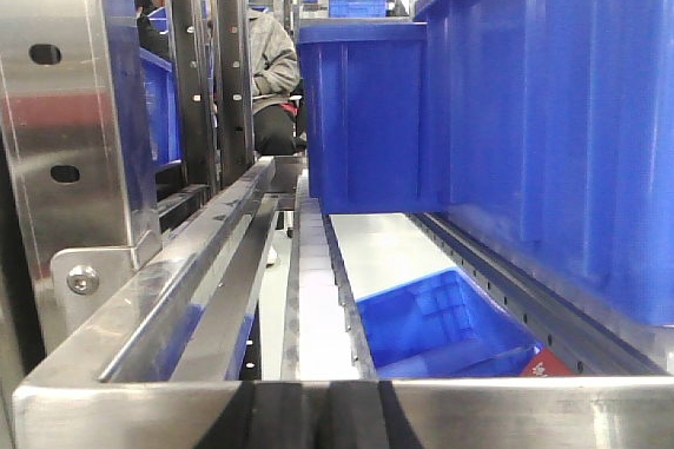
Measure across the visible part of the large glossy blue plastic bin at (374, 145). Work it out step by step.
Actual span: about 17.4 cm
Endpoints: (364, 24), (380, 211)
Span in the image = sqrt((380 - 364)^2 + (211 - 24)^2) = 188 px
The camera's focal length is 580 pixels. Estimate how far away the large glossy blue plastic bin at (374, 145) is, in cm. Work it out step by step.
Depth = focal length * actual span / span in the image = 580 * 17.4 / 188 = 53.7 cm
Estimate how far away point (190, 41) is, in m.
0.813
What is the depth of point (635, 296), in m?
0.245
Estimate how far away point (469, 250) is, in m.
0.493
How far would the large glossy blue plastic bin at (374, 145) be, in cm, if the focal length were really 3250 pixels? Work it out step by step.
Depth = focal length * actual span / span in the image = 3250 * 17.4 / 188 = 300.8 cm
